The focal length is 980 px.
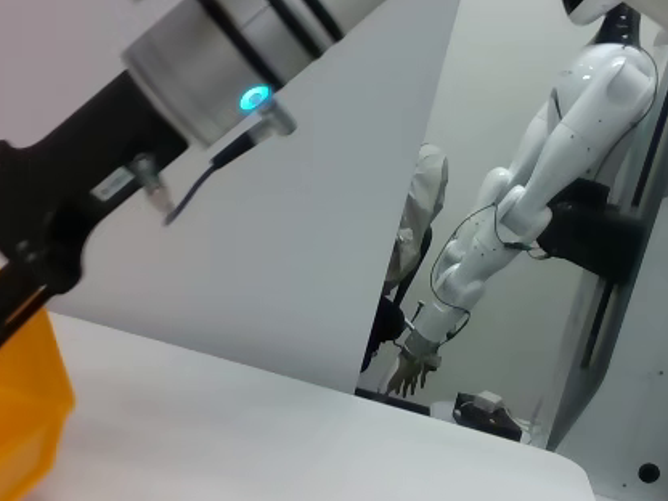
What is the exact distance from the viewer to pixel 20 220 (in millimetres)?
466

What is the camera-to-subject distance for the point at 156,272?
0.870 meters

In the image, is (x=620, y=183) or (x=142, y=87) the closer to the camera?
(x=142, y=87)

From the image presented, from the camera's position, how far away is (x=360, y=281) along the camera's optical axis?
0.871 meters

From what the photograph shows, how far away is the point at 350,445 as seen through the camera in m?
0.729

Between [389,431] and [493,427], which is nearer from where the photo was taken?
[389,431]

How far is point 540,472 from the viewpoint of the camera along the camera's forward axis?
0.773 meters

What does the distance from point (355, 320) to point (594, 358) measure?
132.1 centimetres

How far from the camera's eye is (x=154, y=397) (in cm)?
72.7

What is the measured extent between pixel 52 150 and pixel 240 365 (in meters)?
0.409

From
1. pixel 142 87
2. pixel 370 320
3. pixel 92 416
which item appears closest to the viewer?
pixel 142 87

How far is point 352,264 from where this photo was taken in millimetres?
868

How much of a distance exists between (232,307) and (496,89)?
184.6cm

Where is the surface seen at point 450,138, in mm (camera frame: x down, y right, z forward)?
(-300, 312, 2611)

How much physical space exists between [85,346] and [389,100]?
1.064ft

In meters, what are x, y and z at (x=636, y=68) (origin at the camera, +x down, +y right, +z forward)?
(-0.347, 0.575, 1.854)

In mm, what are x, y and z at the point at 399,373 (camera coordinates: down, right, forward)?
(272, 144, 2161)

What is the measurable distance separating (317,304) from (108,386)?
216 mm

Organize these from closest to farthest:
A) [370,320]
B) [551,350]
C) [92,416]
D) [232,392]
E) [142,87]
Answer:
[142,87] < [92,416] < [232,392] < [370,320] < [551,350]

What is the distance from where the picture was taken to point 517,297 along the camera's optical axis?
2690 millimetres

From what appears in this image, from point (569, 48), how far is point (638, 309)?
0.830 m

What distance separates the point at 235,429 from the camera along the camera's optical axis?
0.707m

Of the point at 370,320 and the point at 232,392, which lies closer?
the point at 232,392
